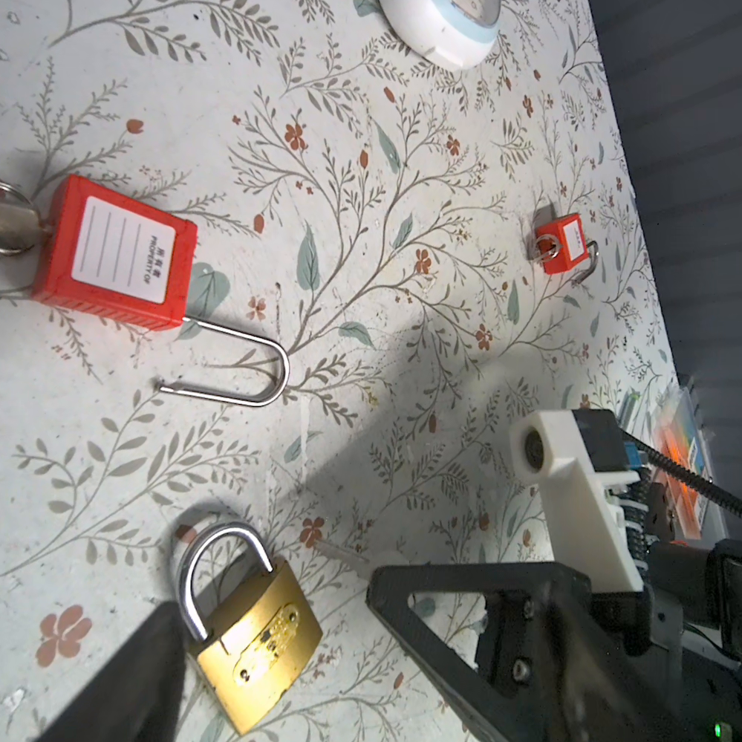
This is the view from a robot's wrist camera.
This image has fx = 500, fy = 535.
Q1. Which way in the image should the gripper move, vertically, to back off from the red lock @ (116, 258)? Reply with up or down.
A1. down

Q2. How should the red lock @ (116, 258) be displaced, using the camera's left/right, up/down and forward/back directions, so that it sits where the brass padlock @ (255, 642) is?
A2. 4.2 centimetres to the right, 13.6 centimetres down, 2.4 centimetres forward

